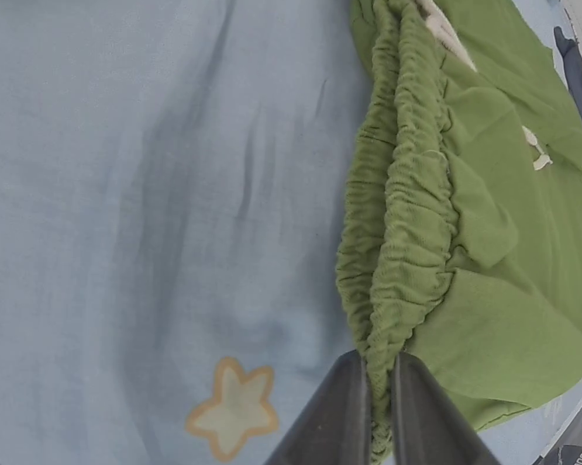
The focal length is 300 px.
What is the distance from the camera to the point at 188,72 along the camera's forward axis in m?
0.101

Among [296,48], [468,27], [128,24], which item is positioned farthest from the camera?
[468,27]

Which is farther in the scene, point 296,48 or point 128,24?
point 296,48

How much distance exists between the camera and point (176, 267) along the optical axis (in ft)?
0.317

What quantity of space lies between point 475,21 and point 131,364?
286 mm

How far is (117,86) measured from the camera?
91mm

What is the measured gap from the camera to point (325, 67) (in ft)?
0.422

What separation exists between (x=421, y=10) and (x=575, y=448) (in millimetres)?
455

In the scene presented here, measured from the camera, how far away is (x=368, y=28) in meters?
0.128

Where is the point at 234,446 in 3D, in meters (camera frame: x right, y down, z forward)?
(-0.023, 0.073, 0.096)

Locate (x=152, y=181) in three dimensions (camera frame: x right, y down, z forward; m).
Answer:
(-0.044, -0.015, 0.095)

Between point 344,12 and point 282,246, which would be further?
point 344,12

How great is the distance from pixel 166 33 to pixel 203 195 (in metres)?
0.062

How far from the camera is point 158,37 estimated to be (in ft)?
0.316

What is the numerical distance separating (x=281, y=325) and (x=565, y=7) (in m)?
1.468

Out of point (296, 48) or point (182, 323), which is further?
point (296, 48)

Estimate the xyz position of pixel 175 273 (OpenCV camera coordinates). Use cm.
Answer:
(-3.6, 1.3, 9.6)

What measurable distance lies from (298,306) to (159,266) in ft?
0.163

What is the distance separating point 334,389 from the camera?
0.239 feet

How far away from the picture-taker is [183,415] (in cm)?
9.1

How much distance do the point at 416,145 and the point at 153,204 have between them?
8.8 cm

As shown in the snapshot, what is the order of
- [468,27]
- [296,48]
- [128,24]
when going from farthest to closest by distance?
1. [468,27]
2. [296,48]
3. [128,24]

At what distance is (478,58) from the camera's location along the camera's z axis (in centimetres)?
16.2
